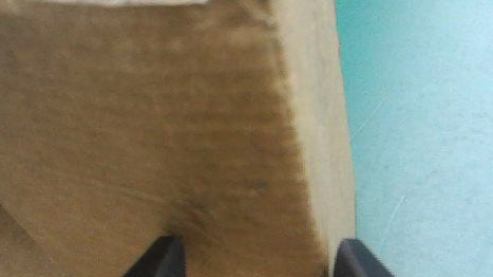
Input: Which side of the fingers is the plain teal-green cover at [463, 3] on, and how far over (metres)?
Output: My estimate is 0.123 metres right.
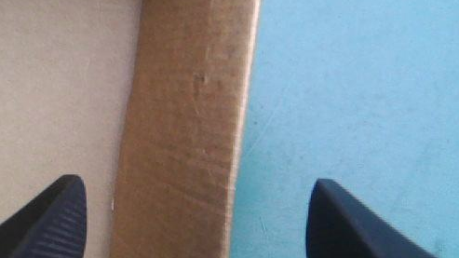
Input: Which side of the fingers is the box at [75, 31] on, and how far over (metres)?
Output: My estimate is 0.066 metres left.
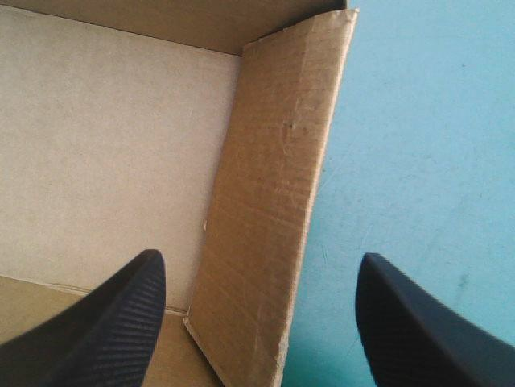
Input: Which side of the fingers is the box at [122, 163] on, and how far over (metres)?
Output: My estimate is 0.091 metres left.
